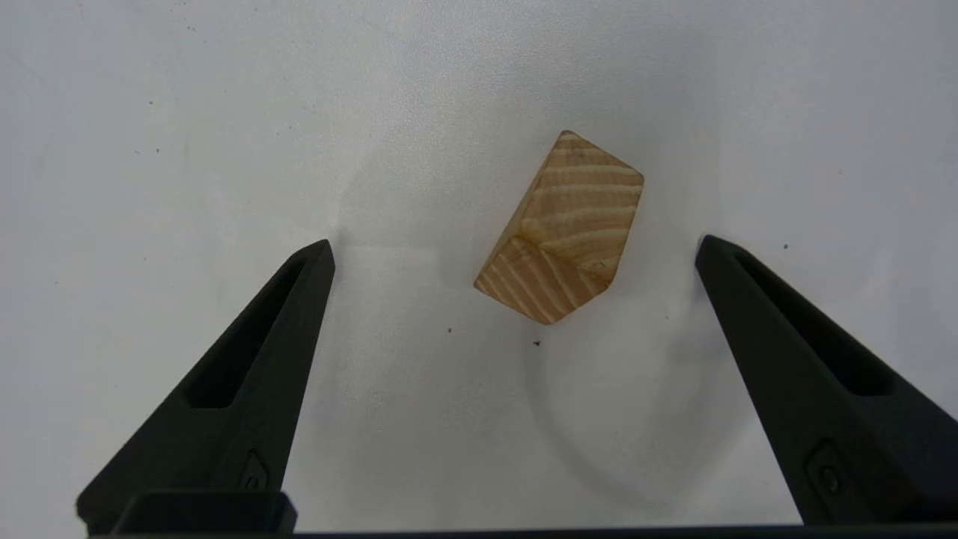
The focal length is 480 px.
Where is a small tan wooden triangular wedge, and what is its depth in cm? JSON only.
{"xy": [550, 266], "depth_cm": 11.0}
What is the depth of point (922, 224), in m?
0.120
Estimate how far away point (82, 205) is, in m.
0.134
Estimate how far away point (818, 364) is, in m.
0.078
